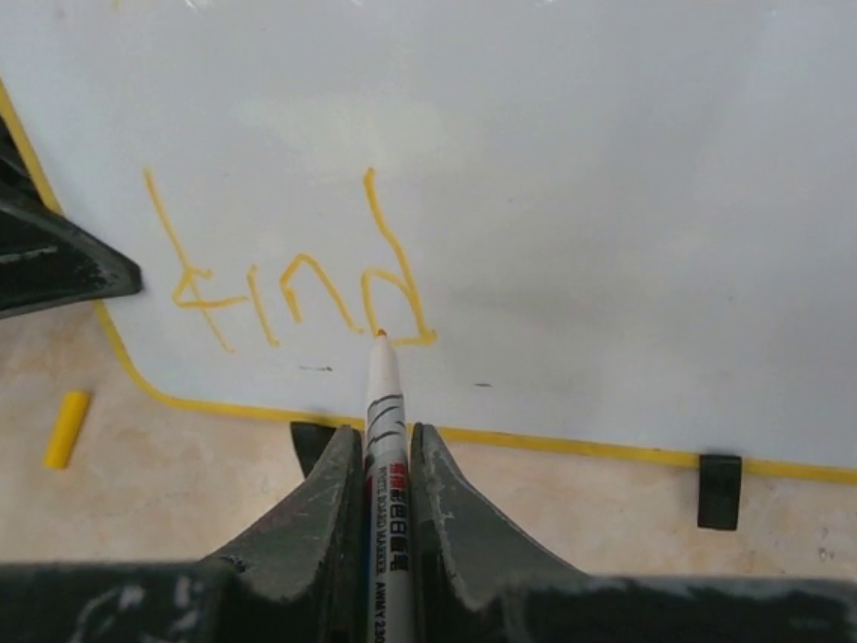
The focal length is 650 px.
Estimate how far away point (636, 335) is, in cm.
20.5
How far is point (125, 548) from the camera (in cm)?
31.9
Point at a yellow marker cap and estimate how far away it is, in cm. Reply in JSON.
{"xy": [76, 401], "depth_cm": 35.0}
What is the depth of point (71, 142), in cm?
24.0
